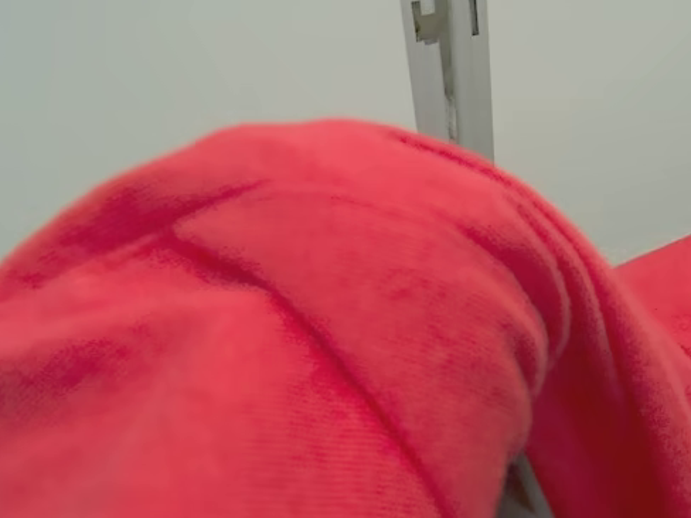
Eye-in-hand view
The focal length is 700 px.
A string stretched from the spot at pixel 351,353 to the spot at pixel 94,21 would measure 653 mm.
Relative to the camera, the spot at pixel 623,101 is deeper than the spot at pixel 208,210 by 650 mm.
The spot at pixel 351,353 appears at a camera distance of 71 mm.
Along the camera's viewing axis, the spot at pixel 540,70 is 712 mm out.
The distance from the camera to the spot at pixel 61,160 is 689 mm.
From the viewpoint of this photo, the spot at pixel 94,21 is 650 mm away.
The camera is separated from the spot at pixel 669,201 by 786 mm.
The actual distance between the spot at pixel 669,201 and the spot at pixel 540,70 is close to 229 mm.
